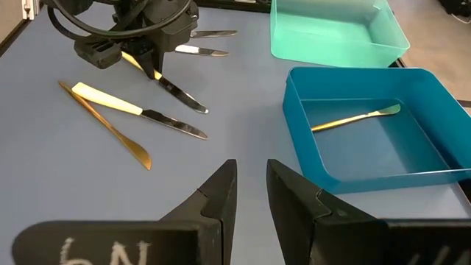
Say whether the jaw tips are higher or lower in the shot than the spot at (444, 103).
Lower
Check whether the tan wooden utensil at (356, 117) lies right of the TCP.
Yep
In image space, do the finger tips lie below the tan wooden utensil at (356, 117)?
Yep
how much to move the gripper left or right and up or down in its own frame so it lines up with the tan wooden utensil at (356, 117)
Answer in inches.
Right 7.7 inches, then down 2.5 inches
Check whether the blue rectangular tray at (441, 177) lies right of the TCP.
Yep
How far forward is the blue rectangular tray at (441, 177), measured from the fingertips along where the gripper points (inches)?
6.7 inches
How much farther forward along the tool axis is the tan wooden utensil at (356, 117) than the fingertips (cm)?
28.7 centimeters
